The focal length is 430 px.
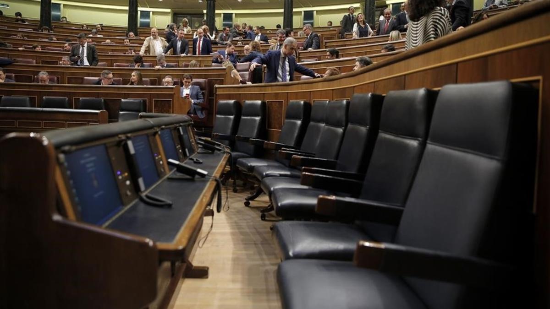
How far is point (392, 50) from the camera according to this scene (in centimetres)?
425

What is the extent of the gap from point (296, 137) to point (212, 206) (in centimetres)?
64

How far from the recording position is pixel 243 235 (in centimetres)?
220

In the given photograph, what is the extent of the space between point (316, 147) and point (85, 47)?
4.90 meters

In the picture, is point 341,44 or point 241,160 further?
point 341,44

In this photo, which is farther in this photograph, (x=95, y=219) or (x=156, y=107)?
(x=156, y=107)

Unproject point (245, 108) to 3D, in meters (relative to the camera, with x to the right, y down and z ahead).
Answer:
(-0.23, -0.36, 3.42)

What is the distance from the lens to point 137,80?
455cm

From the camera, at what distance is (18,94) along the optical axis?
436 centimetres

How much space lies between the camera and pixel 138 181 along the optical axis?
104 cm

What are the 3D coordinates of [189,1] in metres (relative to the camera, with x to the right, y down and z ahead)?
(-2.83, -5.08, 14.38)

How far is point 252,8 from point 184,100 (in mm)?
11792

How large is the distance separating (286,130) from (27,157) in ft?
6.98

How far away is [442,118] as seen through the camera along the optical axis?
88cm

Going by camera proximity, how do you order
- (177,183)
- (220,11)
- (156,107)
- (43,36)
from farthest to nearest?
(220,11) > (43,36) > (156,107) > (177,183)

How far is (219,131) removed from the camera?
3.50m

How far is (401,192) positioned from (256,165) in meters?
1.54

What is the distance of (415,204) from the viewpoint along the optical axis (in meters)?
0.93

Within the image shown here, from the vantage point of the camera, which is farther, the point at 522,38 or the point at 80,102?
the point at 80,102

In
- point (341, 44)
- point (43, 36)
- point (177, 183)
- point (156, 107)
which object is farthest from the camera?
point (43, 36)

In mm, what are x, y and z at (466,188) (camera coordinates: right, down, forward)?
(326, 58, 738)

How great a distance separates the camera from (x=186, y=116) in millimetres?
2189

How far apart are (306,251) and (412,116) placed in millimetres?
433
